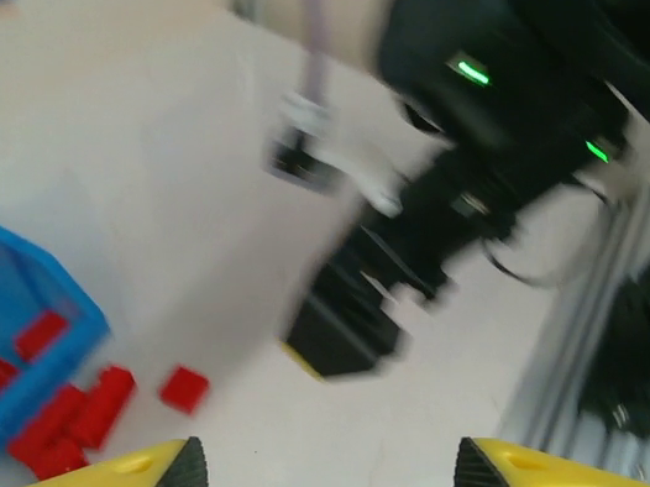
Distance between end-effector fingertips and the shallow blue plastic tray at pixel [6, 277]? roughly 434 millimetres
Euclidean distance, fingertips → the small red lego at pixel [185, 388]? roughly 343 millimetres
